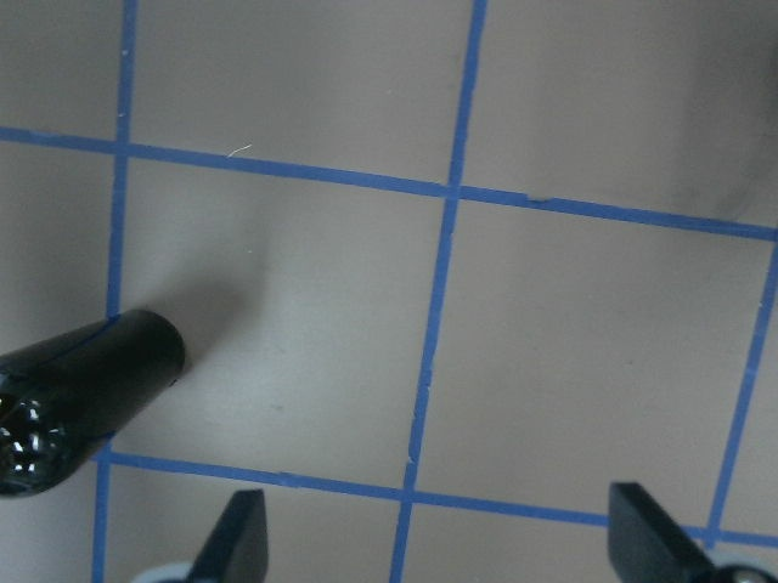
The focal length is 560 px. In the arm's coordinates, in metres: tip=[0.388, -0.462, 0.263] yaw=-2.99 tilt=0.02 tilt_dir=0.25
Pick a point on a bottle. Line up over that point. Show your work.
Bottle: pixel (74, 388)
Going straight down, the gripper lands at: (415, 335)
Offset right in the picture: about -0.176 m
Offset up in the picture: about 0.002 m
Picture right, in the arm's axes = (cos(yaw), sin(yaw)) = (cos(-2.99), sin(-2.99)) = (-0.989, -0.151)
Picture up, in the arm's axes = (-sin(yaw), cos(yaw)) = (0.151, -0.989)
Move = offset right * picture right + offset up * picture up = -0.176 * (-0.989, -0.151) + 0.002 * (0.151, -0.989) = (0.174, 0.025) m
Goal = tip + move = (0.388, -0.462) + (0.174, 0.025) = (0.562, -0.437) m
Length of the move = sqrt(0.174^2 + 0.025^2) = 0.176 m
Lined up before moving (within 0.02 m)? 0.176 >= 0.02, so no
